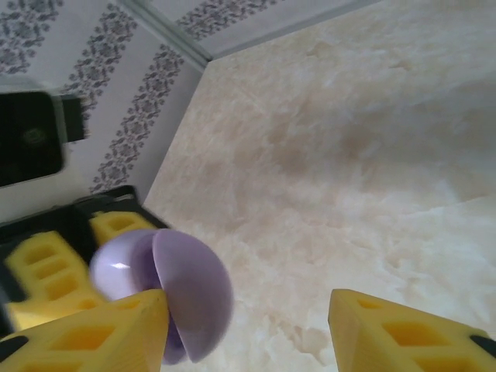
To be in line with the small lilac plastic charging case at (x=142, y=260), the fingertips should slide 3 centimeters to the left.
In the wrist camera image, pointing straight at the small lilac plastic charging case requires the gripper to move up.
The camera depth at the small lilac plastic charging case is 10 centimeters.
